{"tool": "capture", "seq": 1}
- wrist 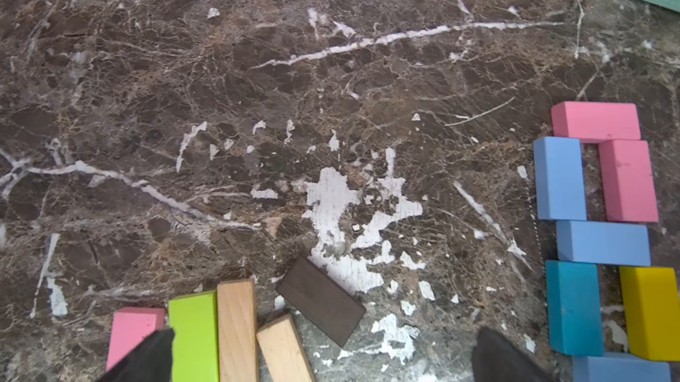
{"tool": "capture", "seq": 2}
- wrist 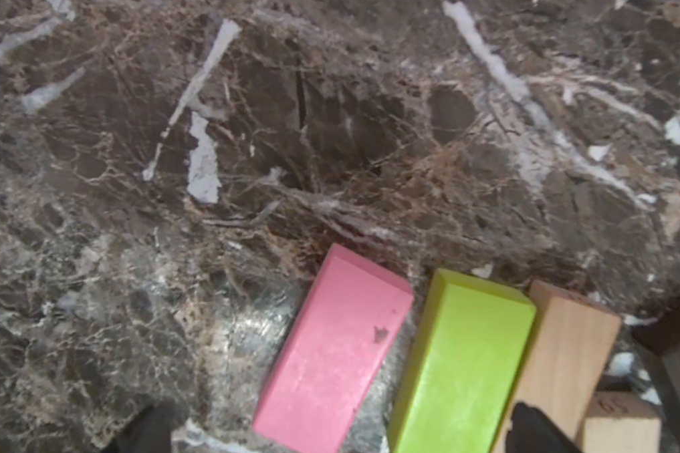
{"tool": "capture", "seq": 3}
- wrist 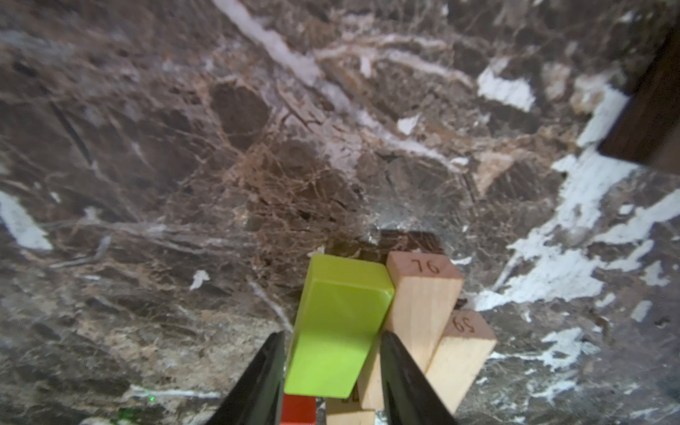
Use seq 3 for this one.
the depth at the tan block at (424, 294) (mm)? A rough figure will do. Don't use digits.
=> eighty-six millimetres
